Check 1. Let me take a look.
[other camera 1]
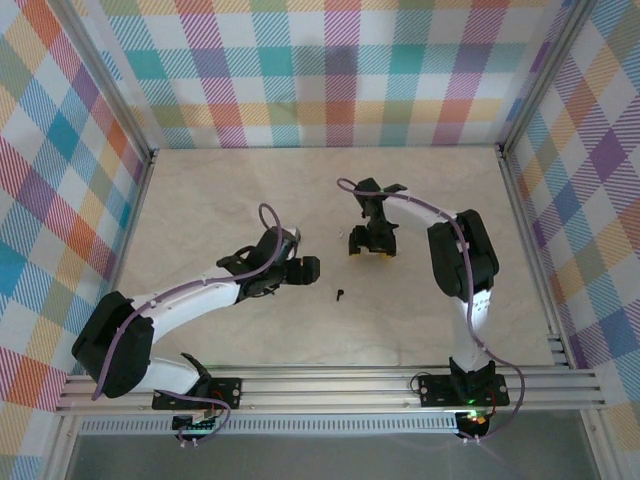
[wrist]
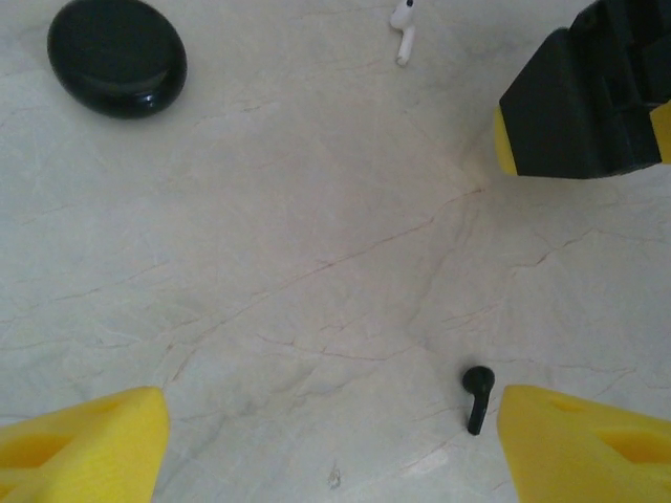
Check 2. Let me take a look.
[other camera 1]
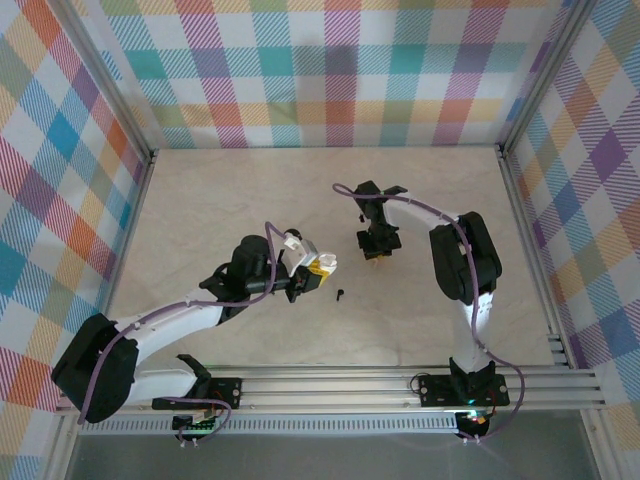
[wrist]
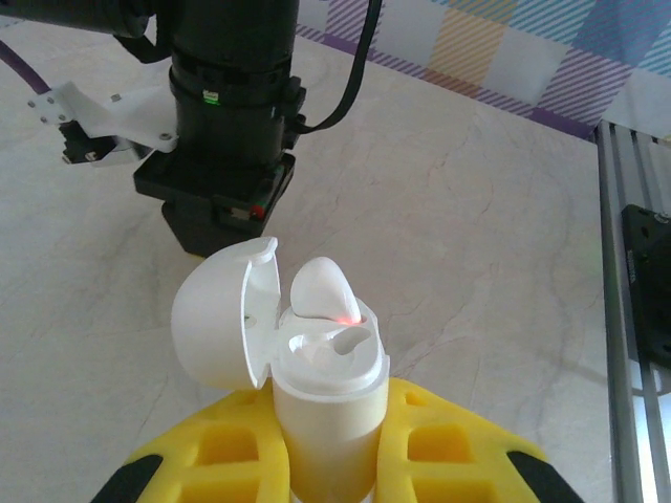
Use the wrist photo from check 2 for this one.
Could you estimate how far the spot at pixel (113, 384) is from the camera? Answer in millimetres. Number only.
236
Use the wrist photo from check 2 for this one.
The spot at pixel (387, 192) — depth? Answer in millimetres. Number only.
395
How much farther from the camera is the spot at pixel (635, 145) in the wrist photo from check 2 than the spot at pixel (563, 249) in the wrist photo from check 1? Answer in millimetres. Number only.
317
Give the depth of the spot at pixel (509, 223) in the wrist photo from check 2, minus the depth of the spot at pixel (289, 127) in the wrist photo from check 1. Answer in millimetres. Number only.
200
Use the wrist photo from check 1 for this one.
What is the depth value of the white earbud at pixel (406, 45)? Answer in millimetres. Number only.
217
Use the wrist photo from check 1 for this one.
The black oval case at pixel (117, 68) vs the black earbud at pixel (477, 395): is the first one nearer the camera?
yep
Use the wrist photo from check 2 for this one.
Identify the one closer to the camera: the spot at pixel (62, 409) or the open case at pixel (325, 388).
open case at pixel (325, 388)
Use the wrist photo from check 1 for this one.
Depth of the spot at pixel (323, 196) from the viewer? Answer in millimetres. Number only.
194
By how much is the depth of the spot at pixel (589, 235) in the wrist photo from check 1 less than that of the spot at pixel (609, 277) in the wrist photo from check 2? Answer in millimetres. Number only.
127
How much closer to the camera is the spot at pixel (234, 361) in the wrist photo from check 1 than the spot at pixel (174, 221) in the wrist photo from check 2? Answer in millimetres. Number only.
71
